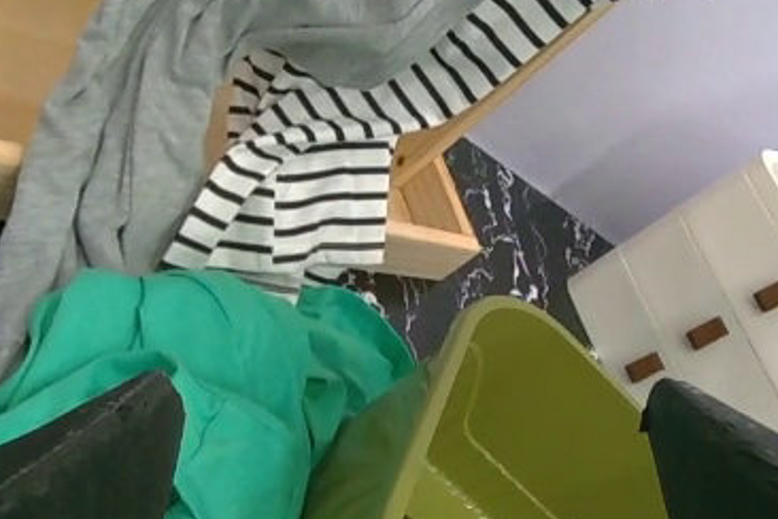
### Which way does the green cloth near (268, 373) travel if it's shoved outward, away from the photo's middle, right or left?
left

### Is the claim 'the green cloth near (268, 373) is not on the right side of the photo' correct?
yes

